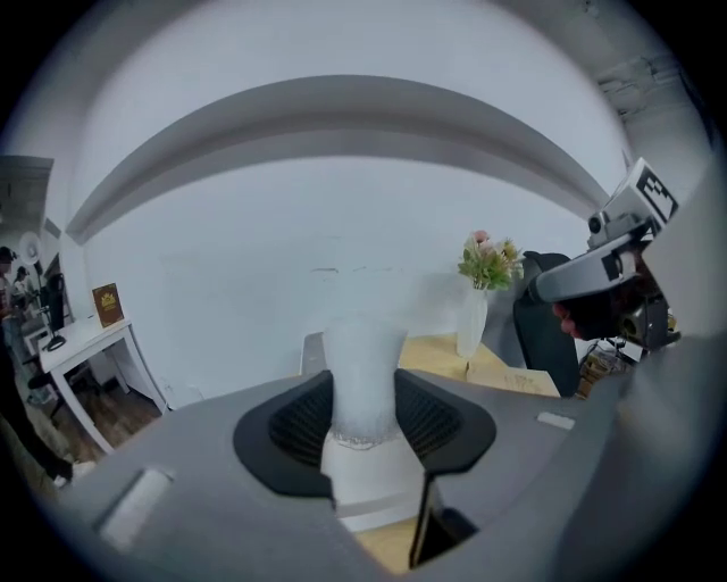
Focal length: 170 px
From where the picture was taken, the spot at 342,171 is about 0.470 m away.
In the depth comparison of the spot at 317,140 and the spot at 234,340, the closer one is the spot at 317,140.
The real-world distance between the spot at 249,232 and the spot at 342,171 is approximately 0.360 m.
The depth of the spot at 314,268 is 0.532 m.
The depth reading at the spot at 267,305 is 0.549 m.
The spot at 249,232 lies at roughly 0.491 m from the camera.
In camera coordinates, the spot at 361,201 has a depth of 0.496 m.
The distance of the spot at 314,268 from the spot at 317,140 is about 0.424 m.
